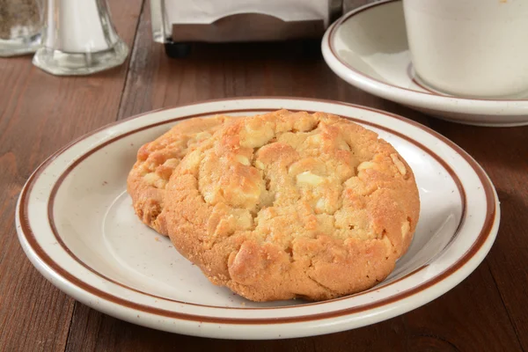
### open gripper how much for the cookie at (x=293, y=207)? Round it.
Approx. 9 centimeters.

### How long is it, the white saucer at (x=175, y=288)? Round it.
Approx. 18 centimeters.

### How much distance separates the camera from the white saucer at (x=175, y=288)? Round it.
Approx. 37 centimeters.

